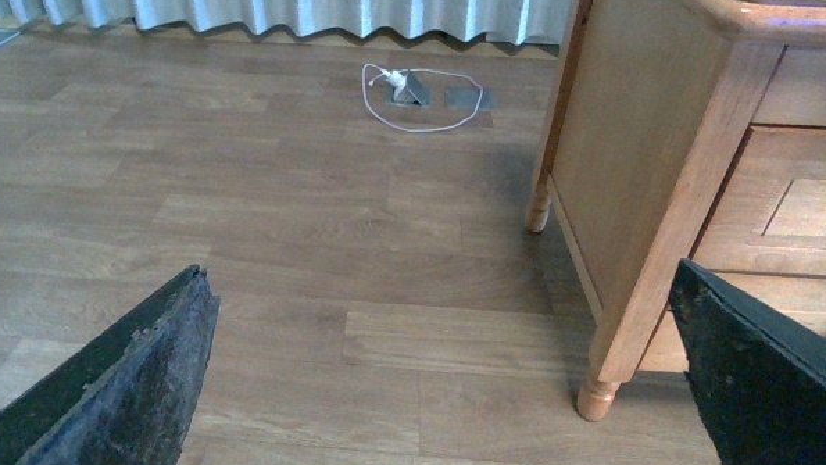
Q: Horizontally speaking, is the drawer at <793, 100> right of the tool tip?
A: Yes.
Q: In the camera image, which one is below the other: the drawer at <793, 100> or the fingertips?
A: The fingertips.
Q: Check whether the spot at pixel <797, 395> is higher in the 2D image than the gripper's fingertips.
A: No.
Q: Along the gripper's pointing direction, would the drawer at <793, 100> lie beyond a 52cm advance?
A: No.
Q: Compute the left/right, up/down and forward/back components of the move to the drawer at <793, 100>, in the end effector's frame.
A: 30.0cm right; 8.9cm down; 30.7cm forward.
